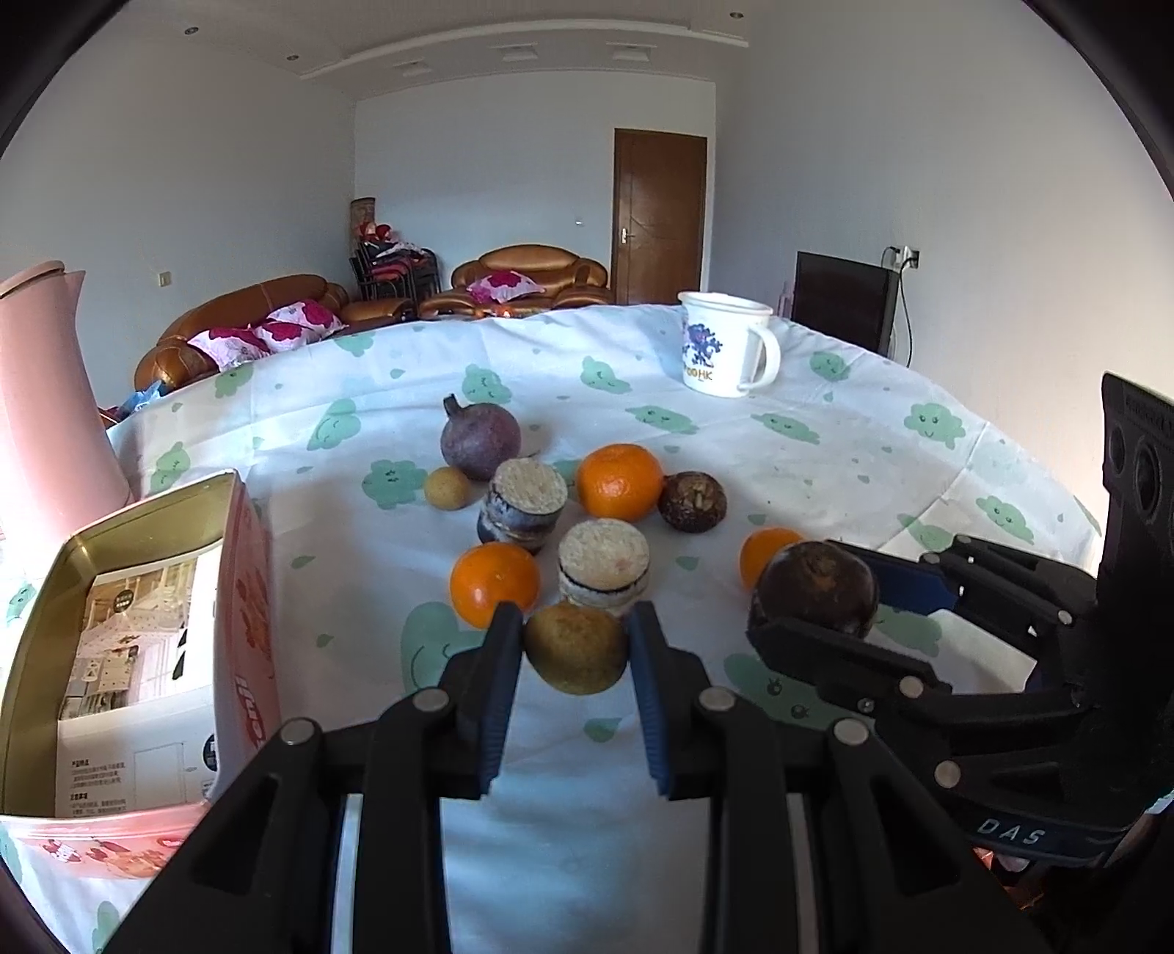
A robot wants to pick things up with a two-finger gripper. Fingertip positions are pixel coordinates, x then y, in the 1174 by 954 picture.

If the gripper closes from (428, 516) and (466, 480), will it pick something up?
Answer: No

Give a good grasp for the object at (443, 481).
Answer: [[393, 501], [507, 493]]

